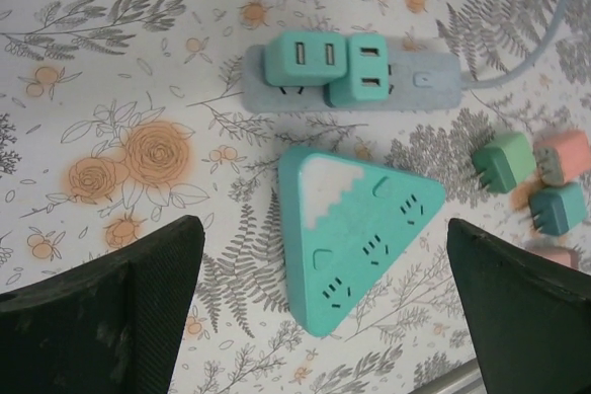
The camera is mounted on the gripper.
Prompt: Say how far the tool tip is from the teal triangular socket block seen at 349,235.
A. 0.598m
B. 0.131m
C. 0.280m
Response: B.

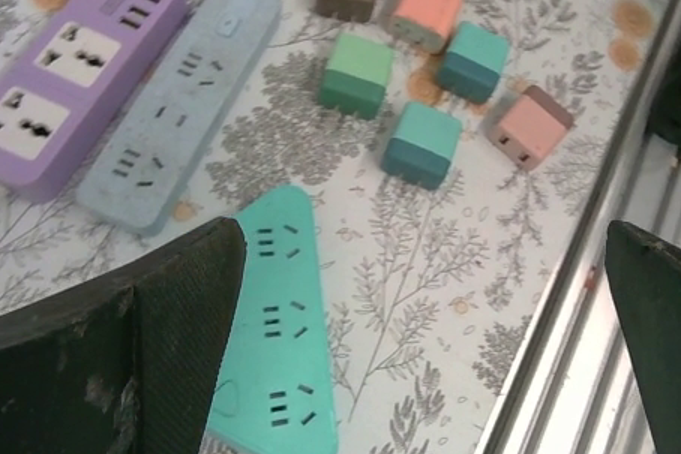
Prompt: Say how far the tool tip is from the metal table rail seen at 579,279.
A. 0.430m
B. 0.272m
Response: B.

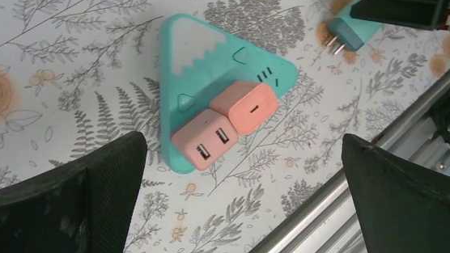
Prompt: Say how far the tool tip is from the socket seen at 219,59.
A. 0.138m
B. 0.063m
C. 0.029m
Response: A.

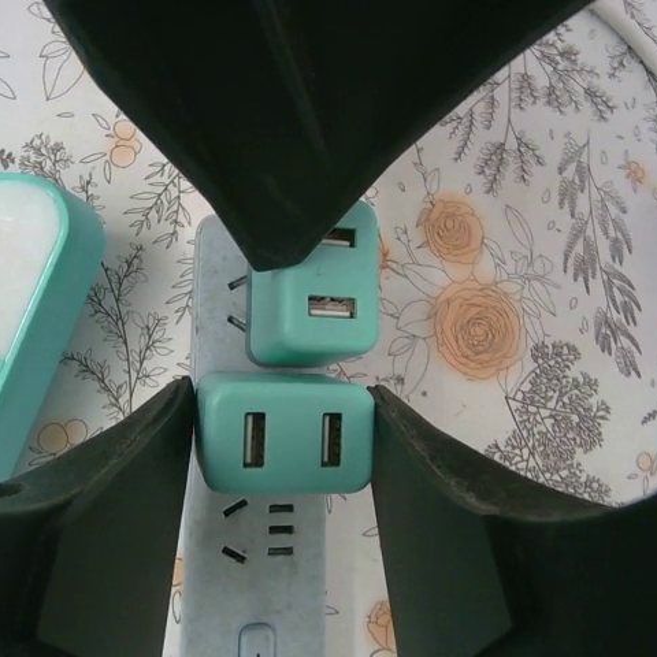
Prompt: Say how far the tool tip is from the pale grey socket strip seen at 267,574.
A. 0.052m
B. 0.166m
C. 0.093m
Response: A.

